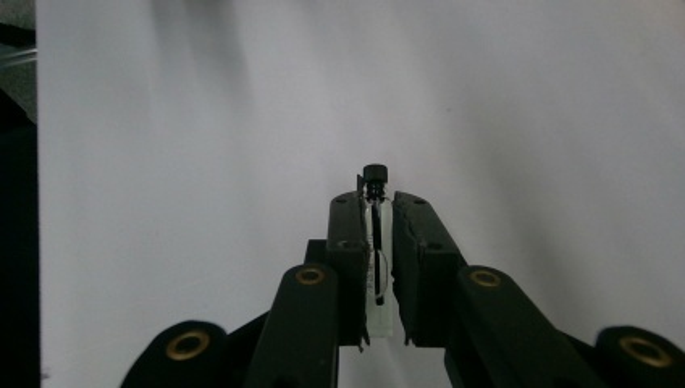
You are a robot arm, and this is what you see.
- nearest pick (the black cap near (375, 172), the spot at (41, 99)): black cap near (375, 172)
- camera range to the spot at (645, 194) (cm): 13
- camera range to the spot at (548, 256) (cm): 13
